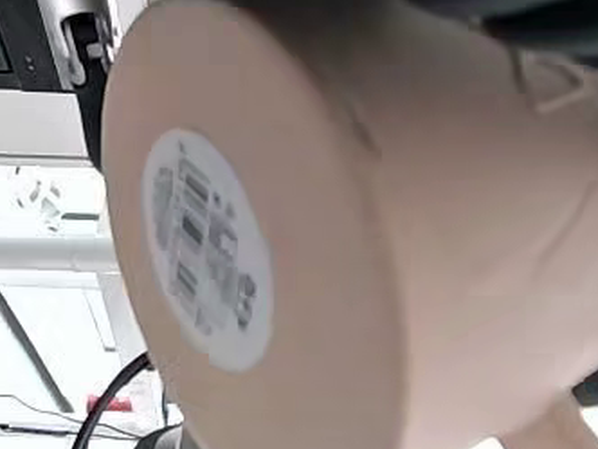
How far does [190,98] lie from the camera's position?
8.8cm

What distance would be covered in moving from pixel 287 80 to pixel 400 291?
0.03 metres

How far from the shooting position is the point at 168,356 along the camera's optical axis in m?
0.12

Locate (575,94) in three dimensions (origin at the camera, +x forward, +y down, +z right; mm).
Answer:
(82, -19, 39)

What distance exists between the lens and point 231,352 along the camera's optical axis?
0.10 meters

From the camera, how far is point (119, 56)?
100mm

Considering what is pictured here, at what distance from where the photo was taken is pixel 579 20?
6.4cm

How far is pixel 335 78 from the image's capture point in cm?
7.3

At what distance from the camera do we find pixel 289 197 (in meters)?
0.08

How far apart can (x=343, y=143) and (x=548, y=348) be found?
4.4cm

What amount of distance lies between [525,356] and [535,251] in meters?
0.01

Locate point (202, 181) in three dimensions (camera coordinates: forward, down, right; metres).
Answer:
(0.092, -0.007, -0.016)

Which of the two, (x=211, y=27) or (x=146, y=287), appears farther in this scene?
(x=146, y=287)

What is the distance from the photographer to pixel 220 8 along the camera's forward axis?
0.08 m

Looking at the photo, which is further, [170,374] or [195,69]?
[170,374]

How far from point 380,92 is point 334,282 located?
0.085 feet

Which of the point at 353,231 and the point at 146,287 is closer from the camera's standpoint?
the point at 353,231
